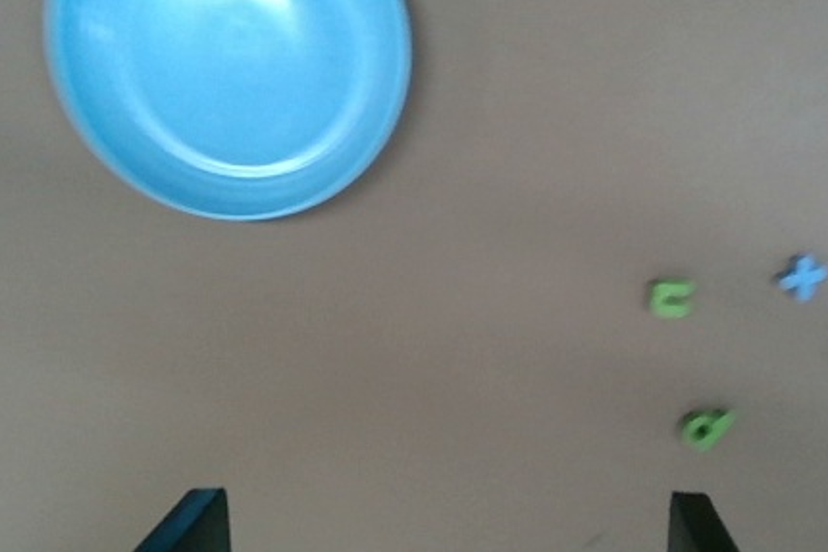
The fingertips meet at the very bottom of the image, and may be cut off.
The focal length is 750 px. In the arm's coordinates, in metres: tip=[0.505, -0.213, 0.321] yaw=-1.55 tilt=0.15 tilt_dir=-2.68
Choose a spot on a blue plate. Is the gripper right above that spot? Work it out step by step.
Blue plate: at (230, 41)
Going straight down, the gripper lands at: (446, 238)
Gap right in the picture ≈ -0.122 m
Gap up in the picture ≈ 0.125 m
Picture right, in the arm's axes = (cos(yaw), sin(yaw)) = (cos(-1.55), sin(-1.55)) = (0.021, -1.000)
Picture up, in the arm's axes = (-sin(yaw), cos(yaw)) = (1.000, 0.021)
Move = gap right × picture right + gap up × picture up = -0.122 × (0.021, -1.000) + 0.125 × (1.000, 0.021) = (0.122, 0.125) m
New position = tip + move = (0.505, -0.213) + (0.122, 0.125) = (0.627, -0.088) m
Distance to move = √(0.122² + 0.125²) = 0.175 m
Lined up (within 0.02 m)? 0.175 ≥ 0.02, so no
